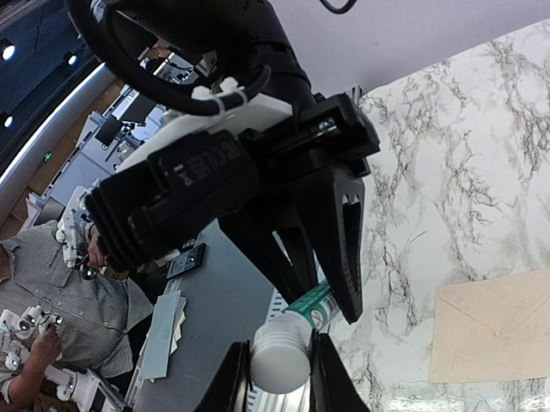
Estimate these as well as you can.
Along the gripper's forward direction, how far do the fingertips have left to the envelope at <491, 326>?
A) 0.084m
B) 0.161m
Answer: A
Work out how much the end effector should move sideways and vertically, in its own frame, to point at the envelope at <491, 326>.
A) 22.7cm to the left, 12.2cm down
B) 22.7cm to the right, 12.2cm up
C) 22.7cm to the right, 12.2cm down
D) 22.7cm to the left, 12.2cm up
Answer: C
